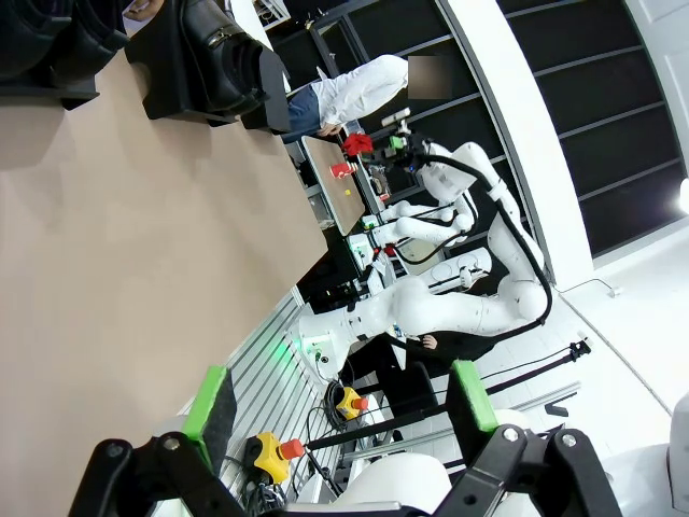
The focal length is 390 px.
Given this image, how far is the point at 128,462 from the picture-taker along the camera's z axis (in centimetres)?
8.9

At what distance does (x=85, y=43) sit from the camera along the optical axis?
243mm

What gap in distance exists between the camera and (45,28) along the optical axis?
0.191 metres

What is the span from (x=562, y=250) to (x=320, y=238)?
370.5 centimetres

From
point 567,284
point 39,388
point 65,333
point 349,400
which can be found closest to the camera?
point 39,388

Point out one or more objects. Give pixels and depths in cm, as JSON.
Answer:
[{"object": "stand", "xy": [164, 80], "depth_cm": 52.3}]

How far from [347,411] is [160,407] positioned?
835 mm

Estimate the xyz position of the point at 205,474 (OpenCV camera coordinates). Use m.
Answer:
(-0.037, 0.057, 0.090)

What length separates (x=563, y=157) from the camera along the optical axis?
371.2cm

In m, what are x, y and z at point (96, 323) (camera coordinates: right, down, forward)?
(-0.249, 0.060, 0.336)

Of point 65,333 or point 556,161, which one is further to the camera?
point 556,161

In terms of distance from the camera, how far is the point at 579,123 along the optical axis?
3.599 meters

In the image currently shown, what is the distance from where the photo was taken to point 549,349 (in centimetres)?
318.4

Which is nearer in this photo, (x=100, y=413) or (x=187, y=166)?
(x=100, y=413)

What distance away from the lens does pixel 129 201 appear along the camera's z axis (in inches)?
17.63

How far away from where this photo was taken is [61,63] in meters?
0.252

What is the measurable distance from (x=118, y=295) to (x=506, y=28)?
4.568 meters

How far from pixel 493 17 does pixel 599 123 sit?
5.468 feet
